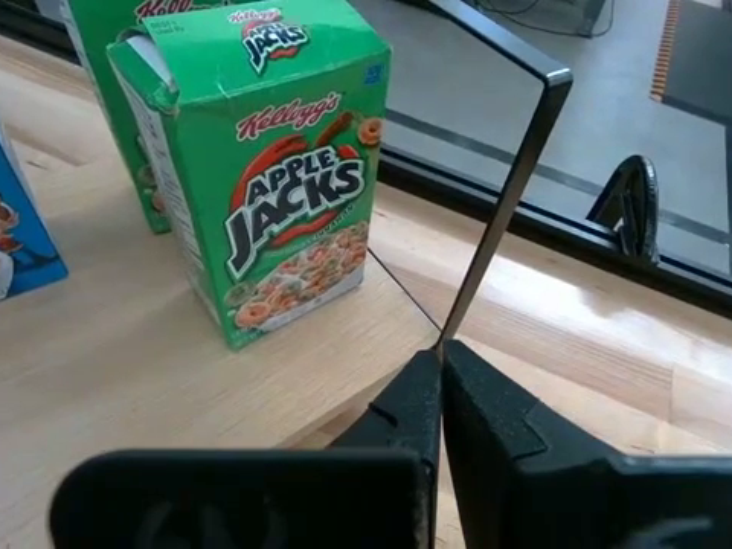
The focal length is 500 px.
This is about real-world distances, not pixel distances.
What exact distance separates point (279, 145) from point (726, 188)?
2.073 meters

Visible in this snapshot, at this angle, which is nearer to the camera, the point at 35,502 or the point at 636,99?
the point at 35,502

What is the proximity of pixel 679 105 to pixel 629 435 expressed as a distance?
229.5cm

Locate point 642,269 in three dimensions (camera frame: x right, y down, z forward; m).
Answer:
(0.182, -0.003, 0.320)

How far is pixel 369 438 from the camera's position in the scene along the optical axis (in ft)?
0.210

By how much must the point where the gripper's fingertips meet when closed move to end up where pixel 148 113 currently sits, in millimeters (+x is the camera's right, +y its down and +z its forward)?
(-72, -61, 24)

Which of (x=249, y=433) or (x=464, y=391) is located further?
(x=249, y=433)

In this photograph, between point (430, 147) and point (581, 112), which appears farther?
point (581, 112)

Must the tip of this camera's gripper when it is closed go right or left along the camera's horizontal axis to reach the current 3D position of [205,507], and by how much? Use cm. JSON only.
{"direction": "left", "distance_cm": 2.7}

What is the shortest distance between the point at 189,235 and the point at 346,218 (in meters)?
0.060

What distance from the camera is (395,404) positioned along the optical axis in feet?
0.242

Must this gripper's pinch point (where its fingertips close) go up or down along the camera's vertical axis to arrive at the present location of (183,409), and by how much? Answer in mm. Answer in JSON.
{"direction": "down", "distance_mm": 34}

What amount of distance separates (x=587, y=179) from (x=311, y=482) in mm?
1848

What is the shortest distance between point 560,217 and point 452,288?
0.100 meters

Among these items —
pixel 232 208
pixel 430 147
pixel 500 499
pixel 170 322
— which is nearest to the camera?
pixel 500 499

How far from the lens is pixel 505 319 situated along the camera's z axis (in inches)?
11.75

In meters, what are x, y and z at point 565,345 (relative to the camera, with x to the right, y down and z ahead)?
(0.117, 0.042, 0.290)

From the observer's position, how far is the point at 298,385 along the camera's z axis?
0.692 ft

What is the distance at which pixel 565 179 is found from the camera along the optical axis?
1.667 m

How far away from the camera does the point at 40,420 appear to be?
19.4cm

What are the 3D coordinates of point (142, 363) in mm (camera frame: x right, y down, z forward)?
(-92, 37, 211)

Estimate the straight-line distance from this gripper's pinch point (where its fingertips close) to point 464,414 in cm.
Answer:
2.7

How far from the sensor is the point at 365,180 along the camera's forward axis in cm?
18.9

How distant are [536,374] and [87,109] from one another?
36.9cm

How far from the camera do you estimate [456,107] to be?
6.255 ft

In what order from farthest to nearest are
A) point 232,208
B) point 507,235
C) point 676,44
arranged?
point 676,44 → point 507,235 → point 232,208

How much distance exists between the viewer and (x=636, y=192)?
332mm
